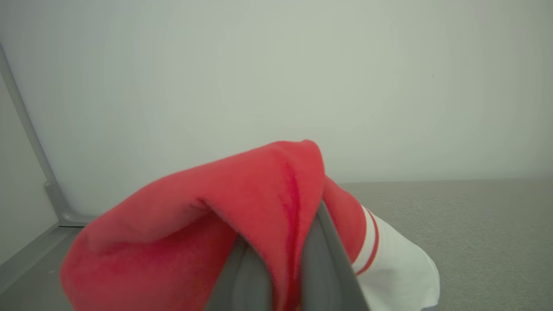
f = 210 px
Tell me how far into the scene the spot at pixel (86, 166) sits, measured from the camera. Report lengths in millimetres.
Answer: 806 millimetres
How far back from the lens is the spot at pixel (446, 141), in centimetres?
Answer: 66.5 centimetres
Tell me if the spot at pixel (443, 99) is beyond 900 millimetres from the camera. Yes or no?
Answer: no
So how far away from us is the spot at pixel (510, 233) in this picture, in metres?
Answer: 0.354 metres
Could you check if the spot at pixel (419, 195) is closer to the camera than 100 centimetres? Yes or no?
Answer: yes
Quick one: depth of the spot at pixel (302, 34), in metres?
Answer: 0.573 metres
